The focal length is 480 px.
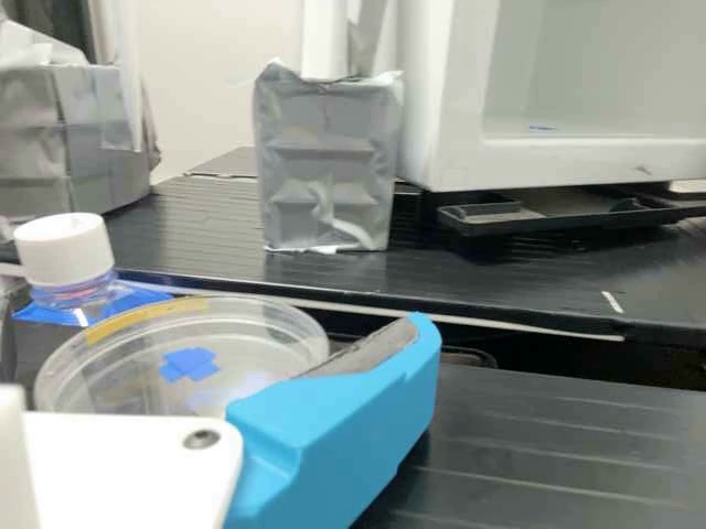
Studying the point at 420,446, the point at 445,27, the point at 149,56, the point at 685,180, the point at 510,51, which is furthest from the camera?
the point at 149,56

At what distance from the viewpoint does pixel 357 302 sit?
280 mm

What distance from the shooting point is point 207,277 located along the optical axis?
297mm

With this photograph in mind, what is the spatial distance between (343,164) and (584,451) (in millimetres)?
221

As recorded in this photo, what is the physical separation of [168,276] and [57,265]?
73mm

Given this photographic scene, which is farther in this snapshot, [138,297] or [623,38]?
[623,38]

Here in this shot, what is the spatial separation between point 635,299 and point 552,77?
440 mm

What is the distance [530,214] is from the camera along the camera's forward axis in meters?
0.355

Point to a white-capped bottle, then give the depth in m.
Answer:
[67,259], 0.232 m

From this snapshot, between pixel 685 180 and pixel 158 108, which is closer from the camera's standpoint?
pixel 685 180

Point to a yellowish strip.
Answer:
(142, 315)

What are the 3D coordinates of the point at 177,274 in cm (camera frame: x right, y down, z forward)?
(-11.2, 0.7, 29.9)

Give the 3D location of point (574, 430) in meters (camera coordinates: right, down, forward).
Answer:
(0.076, 0.058, 0.170)

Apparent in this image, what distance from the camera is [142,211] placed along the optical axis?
1.391 feet

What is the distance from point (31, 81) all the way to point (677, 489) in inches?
16.44

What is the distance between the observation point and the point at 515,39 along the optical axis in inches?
24.95

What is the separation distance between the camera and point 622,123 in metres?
0.528

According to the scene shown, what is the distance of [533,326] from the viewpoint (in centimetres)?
26.1

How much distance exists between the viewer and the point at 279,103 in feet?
0.997
